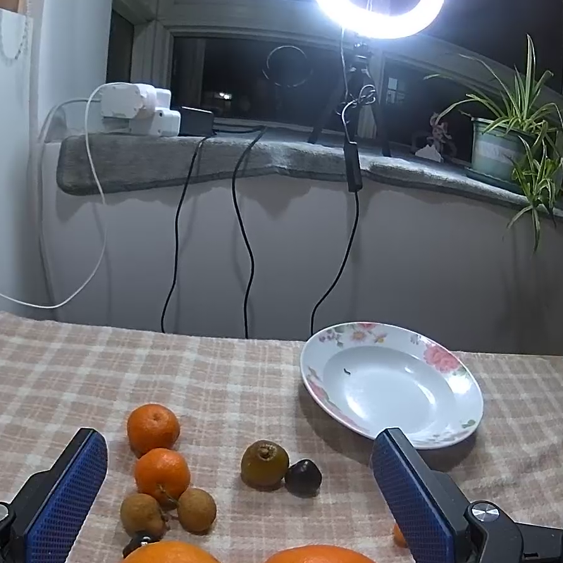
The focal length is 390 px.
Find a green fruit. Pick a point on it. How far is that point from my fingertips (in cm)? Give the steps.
Where the fingertips would meet: pixel (238, 429), depth ≈ 13.1 cm
Green fruit: pixel (266, 462), depth ≈ 25.1 cm
Ahead = object depth - fingertip depth = 25.1 - 13.1 = 12.0 cm
Right of the fingertips ≈ 1.9 cm
Down from the fingertips ≈ 5.6 cm
Total distance = sqrt(ahead^2 + right^2 + down^2) = sqrt(12.0^2 + 1.9^2 + 5.6^2) = 13.4 cm
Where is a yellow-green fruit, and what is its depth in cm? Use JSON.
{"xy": [196, 508], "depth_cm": 22.1}
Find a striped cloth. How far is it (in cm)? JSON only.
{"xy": [6, 405], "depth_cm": 29.8}
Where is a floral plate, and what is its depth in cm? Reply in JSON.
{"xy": [375, 376], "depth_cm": 36.9}
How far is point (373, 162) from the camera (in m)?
0.477
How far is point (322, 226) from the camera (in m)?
0.537
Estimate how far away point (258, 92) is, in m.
1.114
